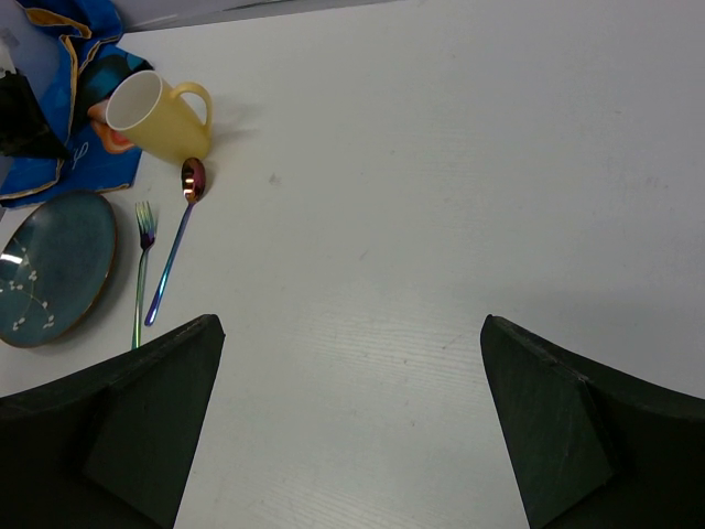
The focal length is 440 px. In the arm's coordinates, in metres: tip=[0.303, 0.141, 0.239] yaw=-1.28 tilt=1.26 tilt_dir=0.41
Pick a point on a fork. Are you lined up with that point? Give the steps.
Fork: pixel (141, 276)
Where the gripper would land if it went straight down: (450, 389)
Gap right in the image ≈ -0.356 m
Gap up in the image ≈ 0.143 m
Image right, in the arm's axes = (cos(yaw), sin(yaw)) = (cos(-1.28), sin(-1.28)) = (0.287, -0.958)
Image up, in the arm's axes = (-sin(yaw), cos(yaw)) = (0.958, 0.287)
Move = gap right × image right + gap up × image up = -0.356 × (0.287, -0.958) + 0.143 × (0.958, 0.287) = (0.035, 0.382) m
Target = tip + move = (0.303, 0.141) + (0.035, 0.382) = (0.338, 0.523) m
Distance to move = √(0.035² + 0.382²) = 0.384 m
Lined up (within 0.02 m)? 0.384 ≥ 0.02, so no
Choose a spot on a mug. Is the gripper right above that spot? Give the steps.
Mug: pixel (159, 117)
Where the gripper would land if it went straight down: (450, 389)
Gap right in the image ≈ -0.276 m
Gap up in the image ≈ 0.287 m
Image right, in the arm's axes = (cos(yaw), sin(yaw)) = (cos(-1.28), sin(-1.28)) = (0.287, -0.958)
Image up, in the arm's axes = (-sin(yaw), cos(yaw)) = (0.958, 0.287)
Move = gap right × image right + gap up × image up = -0.276 × (0.287, -0.958) + 0.287 × (0.958, 0.287) = (0.196, 0.347) m
Target = tip + move = (0.303, 0.141) + (0.196, 0.347) = (0.499, 0.488) m
Distance to move = √(0.196² + 0.347²) = 0.399 m
Lined up (within 0.02 m)? 0.399 ≥ 0.02, so no
